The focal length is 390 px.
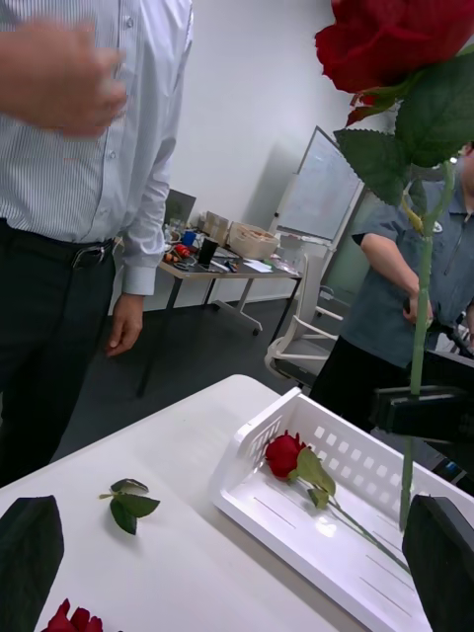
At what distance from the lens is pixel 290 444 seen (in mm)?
650

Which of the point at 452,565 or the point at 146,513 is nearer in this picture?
the point at 452,565

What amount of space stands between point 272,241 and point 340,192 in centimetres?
184.0

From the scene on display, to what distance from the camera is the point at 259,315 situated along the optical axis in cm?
408.1

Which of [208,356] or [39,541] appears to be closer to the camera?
[39,541]

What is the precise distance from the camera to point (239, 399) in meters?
0.878

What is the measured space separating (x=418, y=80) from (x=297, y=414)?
620 mm

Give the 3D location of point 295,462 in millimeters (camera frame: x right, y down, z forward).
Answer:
(101, 243, 640)

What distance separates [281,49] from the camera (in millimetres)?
2789

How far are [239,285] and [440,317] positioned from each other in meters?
2.885

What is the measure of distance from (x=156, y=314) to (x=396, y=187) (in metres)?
3.001

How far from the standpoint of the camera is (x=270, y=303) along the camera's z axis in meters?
4.638

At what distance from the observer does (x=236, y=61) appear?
8.262ft

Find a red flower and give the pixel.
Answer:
[395,39]

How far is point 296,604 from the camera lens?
0.467m

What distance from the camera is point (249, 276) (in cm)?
243.4

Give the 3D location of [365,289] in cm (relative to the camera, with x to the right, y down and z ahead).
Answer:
(44.5, -9.0, 131.6)

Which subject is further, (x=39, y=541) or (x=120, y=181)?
(x=120, y=181)
